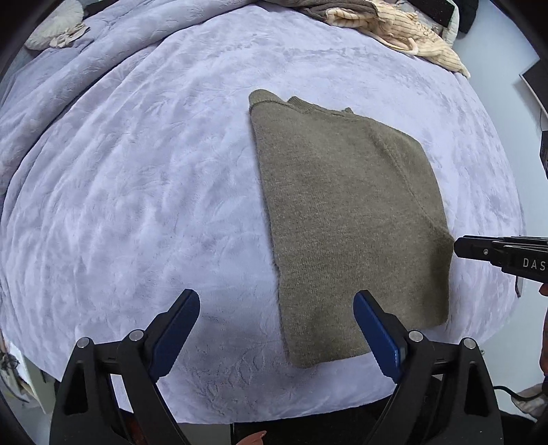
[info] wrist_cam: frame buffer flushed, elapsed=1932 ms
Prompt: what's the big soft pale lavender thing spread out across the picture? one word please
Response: blanket

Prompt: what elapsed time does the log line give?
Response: the log line gives an elapsed time of 1932 ms.

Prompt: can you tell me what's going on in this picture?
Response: a dark olive-grey piece of fabric, maybe a garment, is lying on a pale lavender blanket, with black gripper jaws reaching in from the bottom and another black tool tip at the right.

Prompt: Is pixel (401, 157) nearer than 5 inches to the camera or not?
Response: no

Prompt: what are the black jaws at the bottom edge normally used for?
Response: gripping and picking things up

